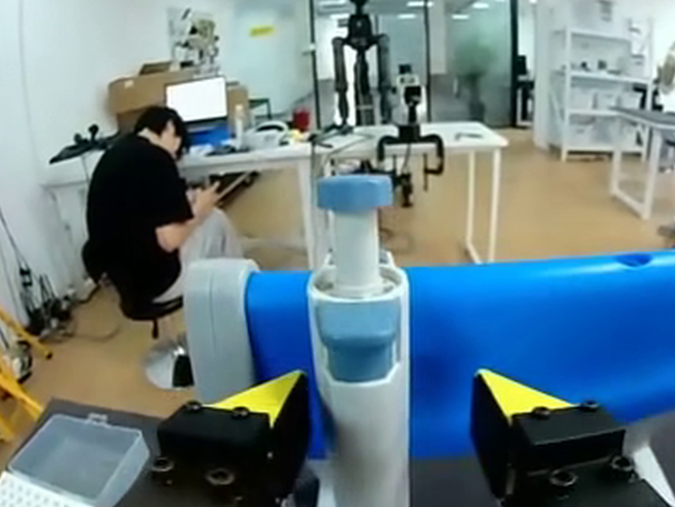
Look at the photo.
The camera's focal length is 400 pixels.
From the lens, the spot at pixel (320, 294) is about 0.09 m away.
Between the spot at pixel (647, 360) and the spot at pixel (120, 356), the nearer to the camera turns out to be the spot at pixel (647, 360).
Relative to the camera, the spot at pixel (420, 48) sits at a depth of 4.85 m.
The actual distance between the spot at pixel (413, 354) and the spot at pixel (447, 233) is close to 2.45 m.
